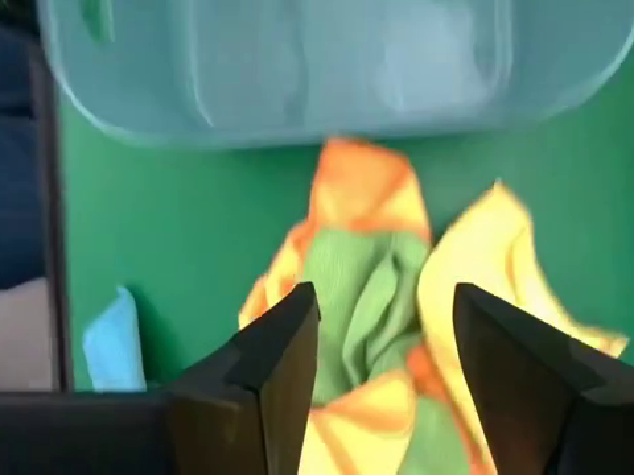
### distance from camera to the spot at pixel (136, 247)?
34.3 cm

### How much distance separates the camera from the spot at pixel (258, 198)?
32.9 cm

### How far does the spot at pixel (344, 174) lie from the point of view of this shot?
29.6 cm

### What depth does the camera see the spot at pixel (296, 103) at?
31.7 cm

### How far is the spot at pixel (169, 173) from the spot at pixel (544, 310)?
28.8 cm

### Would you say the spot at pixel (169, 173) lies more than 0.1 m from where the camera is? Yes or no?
Yes

